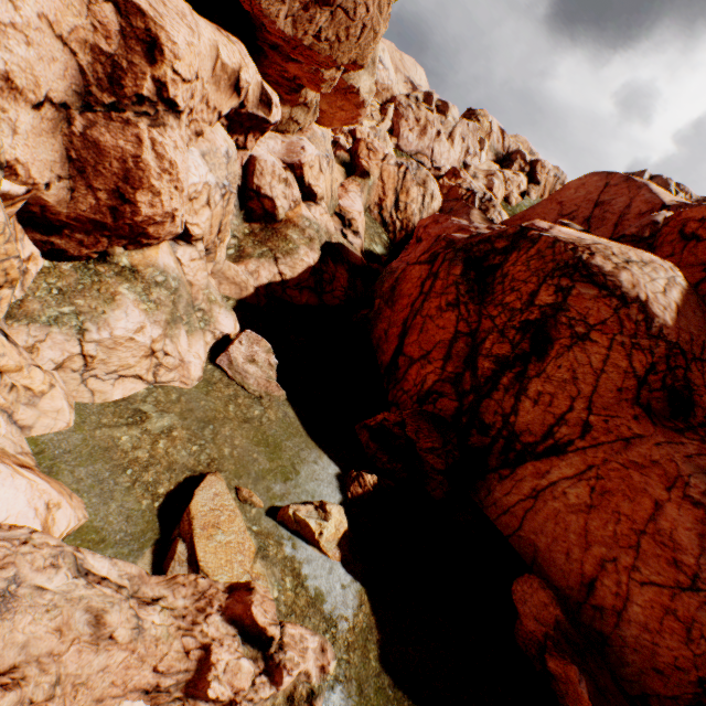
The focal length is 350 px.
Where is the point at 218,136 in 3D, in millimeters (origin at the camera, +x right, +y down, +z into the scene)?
(-5710, -9235, 15039)

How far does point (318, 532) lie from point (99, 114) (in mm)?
13519

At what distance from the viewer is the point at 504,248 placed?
1825cm

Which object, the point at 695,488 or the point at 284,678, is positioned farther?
the point at 695,488

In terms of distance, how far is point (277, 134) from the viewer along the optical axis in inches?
1007

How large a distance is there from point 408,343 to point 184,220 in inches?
481

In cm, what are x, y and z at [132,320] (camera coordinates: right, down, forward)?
(-745, -110, 1195)

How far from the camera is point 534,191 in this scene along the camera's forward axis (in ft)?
220

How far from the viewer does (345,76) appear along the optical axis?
25094mm

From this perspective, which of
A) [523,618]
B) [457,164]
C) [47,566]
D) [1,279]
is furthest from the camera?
[457,164]

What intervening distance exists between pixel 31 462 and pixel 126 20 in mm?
11468

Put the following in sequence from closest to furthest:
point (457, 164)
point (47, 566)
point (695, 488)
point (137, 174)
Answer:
point (47, 566), point (137, 174), point (695, 488), point (457, 164)

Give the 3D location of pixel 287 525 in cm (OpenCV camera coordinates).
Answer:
(-218, 574, 1174)

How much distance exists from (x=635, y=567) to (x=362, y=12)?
81.6 ft

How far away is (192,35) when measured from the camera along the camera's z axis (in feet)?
33.1

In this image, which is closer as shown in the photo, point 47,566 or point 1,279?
point 47,566

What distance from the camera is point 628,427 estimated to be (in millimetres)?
13719

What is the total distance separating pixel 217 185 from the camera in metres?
14.7

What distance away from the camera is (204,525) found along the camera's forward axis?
9867mm

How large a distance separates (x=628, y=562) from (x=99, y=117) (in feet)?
70.2

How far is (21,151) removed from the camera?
7734 mm

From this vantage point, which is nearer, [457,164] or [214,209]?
[214,209]

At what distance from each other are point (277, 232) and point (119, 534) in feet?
63.2
